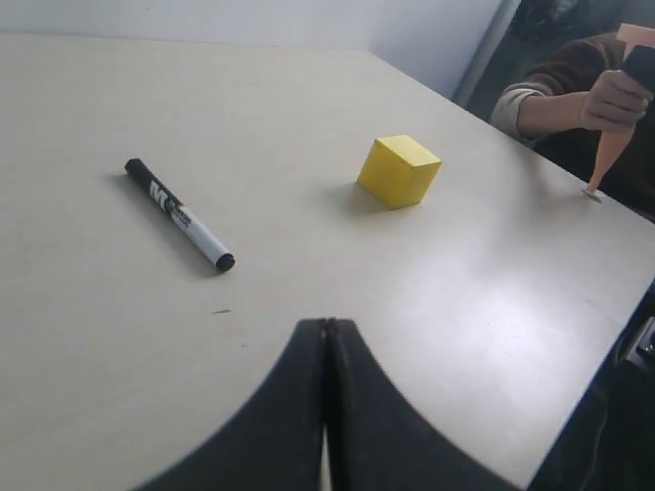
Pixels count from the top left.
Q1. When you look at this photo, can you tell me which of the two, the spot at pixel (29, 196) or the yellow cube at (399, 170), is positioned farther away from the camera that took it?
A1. yellow cube at (399, 170)

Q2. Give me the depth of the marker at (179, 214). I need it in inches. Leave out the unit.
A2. 16.4

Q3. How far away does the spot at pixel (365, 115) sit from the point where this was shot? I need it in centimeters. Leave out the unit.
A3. 79.0

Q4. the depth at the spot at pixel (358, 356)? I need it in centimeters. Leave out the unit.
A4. 9.7

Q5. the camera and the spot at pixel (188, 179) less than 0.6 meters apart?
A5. Yep.

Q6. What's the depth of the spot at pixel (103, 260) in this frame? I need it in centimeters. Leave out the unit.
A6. 36.6

